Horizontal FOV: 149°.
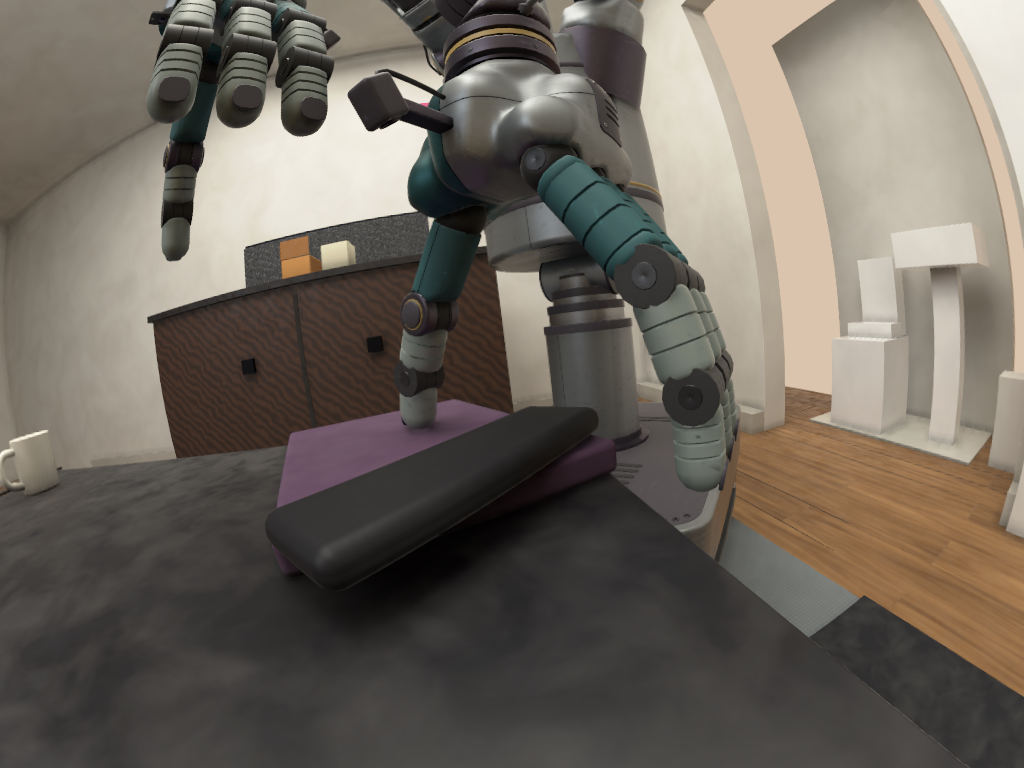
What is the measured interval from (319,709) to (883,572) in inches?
37.33

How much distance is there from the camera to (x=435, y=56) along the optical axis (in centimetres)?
68.9

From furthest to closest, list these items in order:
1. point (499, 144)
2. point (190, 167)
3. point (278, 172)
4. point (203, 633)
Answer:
point (278, 172) → point (190, 167) → point (499, 144) → point (203, 633)

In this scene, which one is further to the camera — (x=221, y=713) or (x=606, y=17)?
(x=606, y=17)

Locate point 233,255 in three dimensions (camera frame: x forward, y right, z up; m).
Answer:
(1.973, -1.775, 0.819)

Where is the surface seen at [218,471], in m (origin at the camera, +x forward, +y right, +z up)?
(0.320, -0.303, -0.090)

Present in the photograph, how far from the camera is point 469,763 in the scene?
0.203ft

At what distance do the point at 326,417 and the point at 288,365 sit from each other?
0.262 meters

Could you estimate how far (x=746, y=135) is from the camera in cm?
128.2

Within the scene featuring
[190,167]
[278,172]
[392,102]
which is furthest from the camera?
[278,172]

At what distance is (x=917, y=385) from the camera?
43.02 inches

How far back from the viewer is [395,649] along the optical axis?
105 millimetres

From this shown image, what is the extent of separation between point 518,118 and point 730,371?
0.179m

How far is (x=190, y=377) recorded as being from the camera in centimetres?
131.3

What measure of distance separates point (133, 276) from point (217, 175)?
3.206ft

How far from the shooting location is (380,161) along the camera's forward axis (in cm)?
206.5

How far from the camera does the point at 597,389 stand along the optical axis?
675 millimetres

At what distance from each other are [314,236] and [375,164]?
646 millimetres

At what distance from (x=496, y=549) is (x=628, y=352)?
58.2 cm

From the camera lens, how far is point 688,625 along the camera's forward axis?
0.325 feet

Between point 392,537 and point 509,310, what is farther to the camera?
point 509,310

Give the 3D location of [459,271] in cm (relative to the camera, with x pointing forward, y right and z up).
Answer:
(27.3, -3.8, 8.1)

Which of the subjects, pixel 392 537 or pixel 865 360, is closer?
pixel 392 537
